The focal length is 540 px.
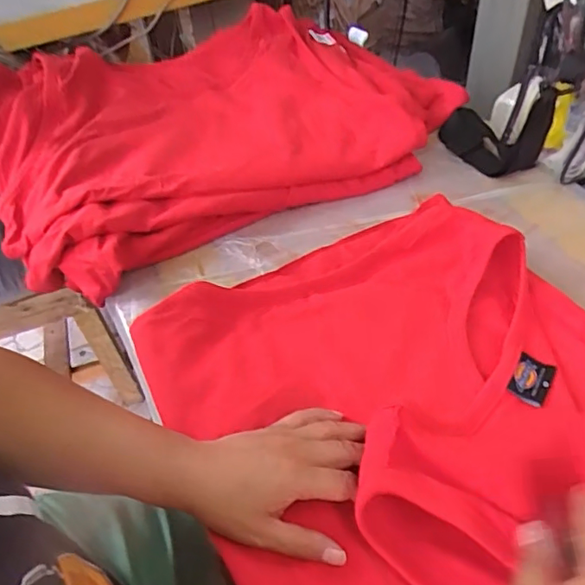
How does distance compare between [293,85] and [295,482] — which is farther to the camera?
[293,85]

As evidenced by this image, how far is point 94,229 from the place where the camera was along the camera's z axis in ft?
1.72

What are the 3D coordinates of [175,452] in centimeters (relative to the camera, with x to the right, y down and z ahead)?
(-8.1, 11.0, 37.2)

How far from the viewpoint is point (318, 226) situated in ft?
1.92

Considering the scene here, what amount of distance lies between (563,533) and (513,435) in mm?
120

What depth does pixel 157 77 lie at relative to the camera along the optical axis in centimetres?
74.8

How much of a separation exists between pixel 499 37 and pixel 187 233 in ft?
2.88

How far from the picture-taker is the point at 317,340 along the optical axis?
0.47 metres

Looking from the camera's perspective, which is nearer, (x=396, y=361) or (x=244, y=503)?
(x=244, y=503)

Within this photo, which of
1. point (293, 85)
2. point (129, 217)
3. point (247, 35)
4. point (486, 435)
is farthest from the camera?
point (247, 35)

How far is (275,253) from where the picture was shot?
1.846 ft

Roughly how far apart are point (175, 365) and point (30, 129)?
1.289 ft

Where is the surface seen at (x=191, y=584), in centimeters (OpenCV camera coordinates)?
(-9.5, 27.4, 50.4)

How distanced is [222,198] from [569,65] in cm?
35.7

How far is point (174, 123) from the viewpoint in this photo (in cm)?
69.3

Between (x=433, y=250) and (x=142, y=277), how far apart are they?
0.950 feet

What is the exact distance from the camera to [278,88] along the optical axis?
708 millimetres

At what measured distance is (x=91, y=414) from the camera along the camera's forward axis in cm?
37.2

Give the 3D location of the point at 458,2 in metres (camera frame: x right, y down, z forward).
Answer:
(0.493, -0.863, 1.636)

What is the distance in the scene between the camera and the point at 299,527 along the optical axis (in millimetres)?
358

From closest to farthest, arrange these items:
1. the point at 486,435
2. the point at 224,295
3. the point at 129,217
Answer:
1. the point at 486,435
2. the point at 224,295
3. the point at 129,217

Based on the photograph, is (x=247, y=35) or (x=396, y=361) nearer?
(x=396, y=361)

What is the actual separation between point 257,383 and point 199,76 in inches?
19.98
